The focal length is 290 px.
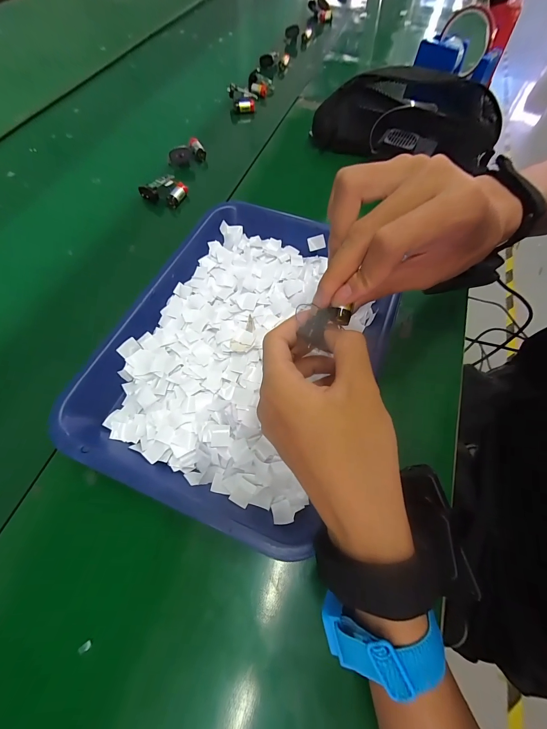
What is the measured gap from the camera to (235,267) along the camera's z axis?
0.347m

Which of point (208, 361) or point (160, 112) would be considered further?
point (160, 112)

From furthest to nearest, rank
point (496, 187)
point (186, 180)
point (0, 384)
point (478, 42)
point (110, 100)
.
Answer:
point (478, 42) > point (110, 100) > point (186, 180) > point (0, 384) > point (496, 187)

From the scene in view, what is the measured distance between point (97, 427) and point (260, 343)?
0.547 feet

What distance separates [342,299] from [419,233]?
5.3 cm

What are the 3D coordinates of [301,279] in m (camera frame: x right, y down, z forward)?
(0.033, -0.099, 0.340)

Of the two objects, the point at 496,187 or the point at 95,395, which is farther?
the point at 95,395

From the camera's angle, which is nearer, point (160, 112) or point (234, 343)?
point (234, 343)

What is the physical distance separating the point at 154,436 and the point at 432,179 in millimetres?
264

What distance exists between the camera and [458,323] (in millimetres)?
360

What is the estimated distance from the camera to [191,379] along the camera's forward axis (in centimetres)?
27.9

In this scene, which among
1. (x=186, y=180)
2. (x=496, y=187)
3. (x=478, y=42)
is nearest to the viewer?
(x=496, y=187)

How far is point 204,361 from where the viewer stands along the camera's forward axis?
0.291 meters

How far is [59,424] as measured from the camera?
0.782 feet

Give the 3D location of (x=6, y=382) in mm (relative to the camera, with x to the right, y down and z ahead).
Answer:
(-339, 23, 371)

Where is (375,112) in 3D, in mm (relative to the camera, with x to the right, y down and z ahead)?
(158, -392, 454)

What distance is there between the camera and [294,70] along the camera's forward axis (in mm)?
649

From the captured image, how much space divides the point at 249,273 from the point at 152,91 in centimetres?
49.6

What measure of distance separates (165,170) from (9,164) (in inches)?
9.15

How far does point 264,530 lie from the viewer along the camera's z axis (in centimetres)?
21.1

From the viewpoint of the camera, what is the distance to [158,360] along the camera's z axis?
11.32 inches

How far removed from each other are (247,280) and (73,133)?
18.02 inches

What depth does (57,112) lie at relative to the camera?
52.4 centimetres
